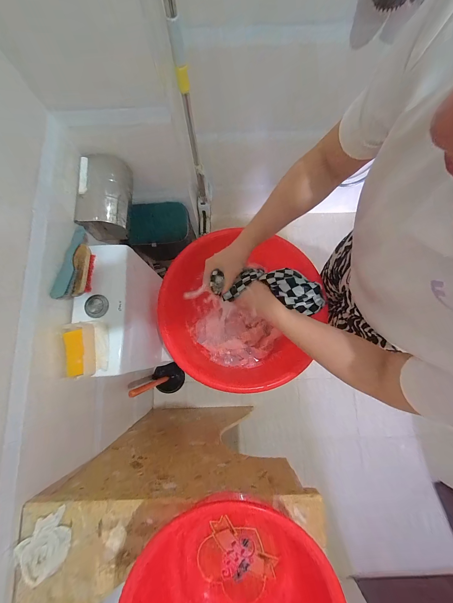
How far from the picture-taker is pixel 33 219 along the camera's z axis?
1.799 ft

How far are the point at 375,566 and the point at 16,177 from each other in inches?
82.49

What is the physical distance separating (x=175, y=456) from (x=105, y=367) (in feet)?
1.148

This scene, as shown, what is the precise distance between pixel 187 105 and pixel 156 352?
0.815 meters

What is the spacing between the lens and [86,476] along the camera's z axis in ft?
1.961

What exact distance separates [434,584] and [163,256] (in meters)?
2.224

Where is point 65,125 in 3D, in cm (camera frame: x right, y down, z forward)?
(-39.2, -42.8, 57.2)

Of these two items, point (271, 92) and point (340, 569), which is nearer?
point (271, 92)

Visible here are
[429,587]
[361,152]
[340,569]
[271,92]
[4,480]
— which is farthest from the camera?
[429,587]

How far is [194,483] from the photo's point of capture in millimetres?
541

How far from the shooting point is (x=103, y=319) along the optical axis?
601 millimetres

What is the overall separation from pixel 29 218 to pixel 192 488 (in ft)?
2.343

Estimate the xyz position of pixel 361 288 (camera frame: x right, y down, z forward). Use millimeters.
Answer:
(263, -24, 458)

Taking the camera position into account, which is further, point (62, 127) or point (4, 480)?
point (62, 127)

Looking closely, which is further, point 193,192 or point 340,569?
point 340,569

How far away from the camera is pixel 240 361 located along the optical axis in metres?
0.843

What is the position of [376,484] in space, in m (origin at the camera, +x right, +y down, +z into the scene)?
(0.785, 0.957, 1.229)

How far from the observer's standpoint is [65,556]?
44.2 centimetres

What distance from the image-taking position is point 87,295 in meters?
0.605

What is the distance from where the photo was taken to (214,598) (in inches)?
17.16

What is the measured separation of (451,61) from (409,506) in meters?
1.758

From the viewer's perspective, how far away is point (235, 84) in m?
0.736

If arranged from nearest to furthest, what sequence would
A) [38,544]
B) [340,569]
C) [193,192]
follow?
[38,544] < [193,192] < [340,569]
